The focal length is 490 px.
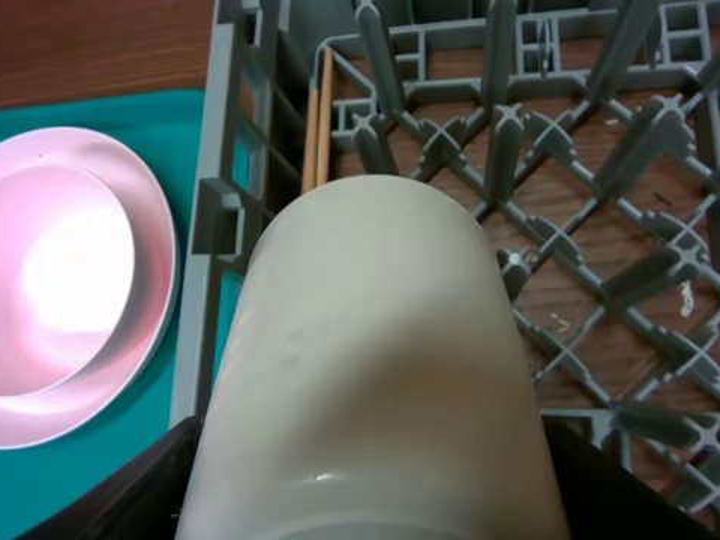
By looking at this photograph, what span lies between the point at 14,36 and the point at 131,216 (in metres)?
0.211

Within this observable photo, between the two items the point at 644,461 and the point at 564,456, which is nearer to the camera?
the point at 564,456

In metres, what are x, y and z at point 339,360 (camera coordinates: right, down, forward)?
(-0.003, 0.014, 0.073)

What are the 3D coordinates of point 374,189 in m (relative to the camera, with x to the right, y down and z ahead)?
(0.003, -0.017, 0.104)

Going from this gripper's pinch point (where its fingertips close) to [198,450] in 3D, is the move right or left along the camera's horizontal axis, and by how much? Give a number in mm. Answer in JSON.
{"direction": "left", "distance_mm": 28}

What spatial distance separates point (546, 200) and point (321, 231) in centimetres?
17.9

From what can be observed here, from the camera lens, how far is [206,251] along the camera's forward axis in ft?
0.578

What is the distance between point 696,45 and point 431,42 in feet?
0.437

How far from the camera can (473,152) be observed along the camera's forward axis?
25.3 centimetres

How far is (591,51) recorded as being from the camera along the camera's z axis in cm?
25.1

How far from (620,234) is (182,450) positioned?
0.724 feet

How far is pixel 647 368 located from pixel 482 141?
0.136m

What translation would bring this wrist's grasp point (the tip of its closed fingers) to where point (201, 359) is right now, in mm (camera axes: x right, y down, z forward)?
(-55, -4, 70)

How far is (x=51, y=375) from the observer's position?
26.3 centimetres

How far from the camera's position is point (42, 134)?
30.3cm

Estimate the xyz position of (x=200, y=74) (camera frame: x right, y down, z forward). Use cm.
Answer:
(-10.4, -12.8, 31.9)

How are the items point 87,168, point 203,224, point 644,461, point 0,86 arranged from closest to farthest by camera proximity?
1. point 203,224
2. point 644,461
3. point 87,168
4. point 0,86

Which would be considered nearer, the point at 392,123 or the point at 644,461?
the point at 644,461

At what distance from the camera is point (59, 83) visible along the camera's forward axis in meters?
0.345

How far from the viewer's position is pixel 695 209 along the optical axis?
8.70 inches

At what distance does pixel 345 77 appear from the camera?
10.89 inches

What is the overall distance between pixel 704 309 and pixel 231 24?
0.241 meters

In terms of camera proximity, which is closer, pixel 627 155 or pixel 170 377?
pixel 627 155

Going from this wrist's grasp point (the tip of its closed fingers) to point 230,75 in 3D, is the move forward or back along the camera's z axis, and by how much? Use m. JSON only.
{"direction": "forward", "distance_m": 0.096}

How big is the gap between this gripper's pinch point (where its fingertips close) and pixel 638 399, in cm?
16.6

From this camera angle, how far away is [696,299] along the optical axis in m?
0.220

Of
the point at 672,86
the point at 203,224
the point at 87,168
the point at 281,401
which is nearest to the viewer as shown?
the point at 281,401
